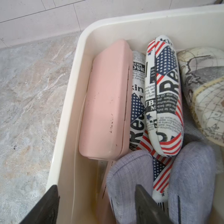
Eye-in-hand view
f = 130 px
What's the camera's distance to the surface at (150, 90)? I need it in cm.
Around 16.9 centimetres
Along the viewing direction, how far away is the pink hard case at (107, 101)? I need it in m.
Around 0.165 metres
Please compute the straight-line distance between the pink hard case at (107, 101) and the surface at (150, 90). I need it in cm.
Around 5.6 centimetres
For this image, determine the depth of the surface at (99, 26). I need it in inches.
Around 8.1 inches
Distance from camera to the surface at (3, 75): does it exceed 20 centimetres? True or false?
True
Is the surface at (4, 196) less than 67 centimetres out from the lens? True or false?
True
